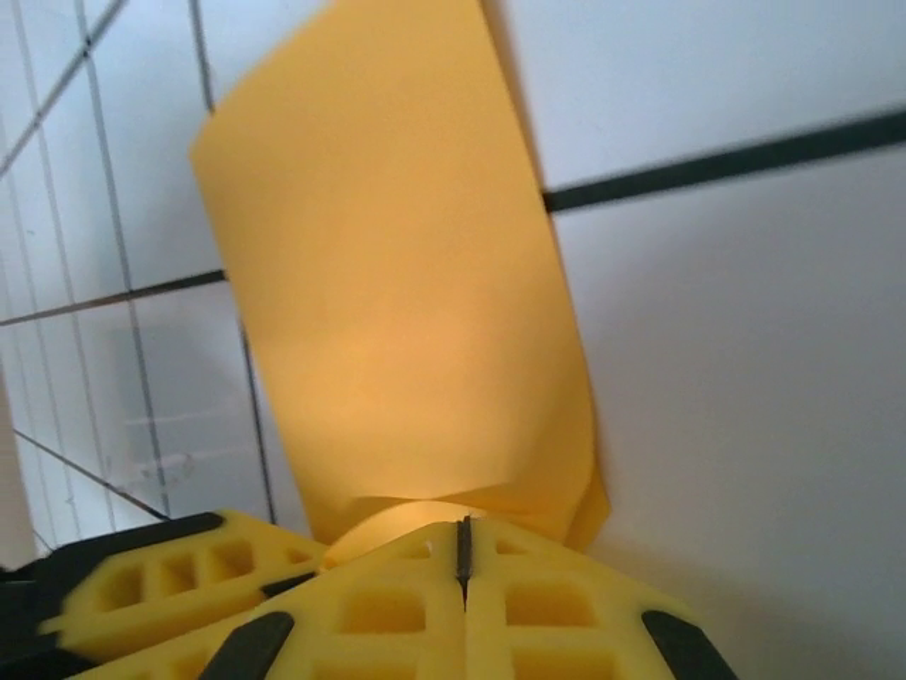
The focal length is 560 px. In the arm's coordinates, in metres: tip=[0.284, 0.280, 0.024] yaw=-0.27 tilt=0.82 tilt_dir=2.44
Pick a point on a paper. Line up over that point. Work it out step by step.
Paper: pixel (397, 310)
Where the gripper would land: (514, 525)
Offset right in the image ≈ -0.028 m
Offset up in the image ≈ 0.039 m
Image right, in the arm's axes = (cos(yaw), sin(yaw)) = (cos(-0.27), sin(-0.27)) = (0.964, -0.267)
Image up, in the arm's axes = (-sin(yaw), cos(yaw)) = (0.267, 0.964)
Move = offset right × image right + offset up × image up = -0.028 × (0.964, -0.267) + 0.039 × (0.267, 0.964) = (-0.017, 0.045) m
New position = tip + move = (0.284, 0.280) + (-0.017, 0.045) = (0.267, 0.325) m
Distance to move = √((-0.017)² + 0.045²) = 0.048 m
Lined up to begin with (within 0.02 m)? 0.048 ≥ 0.02, so no
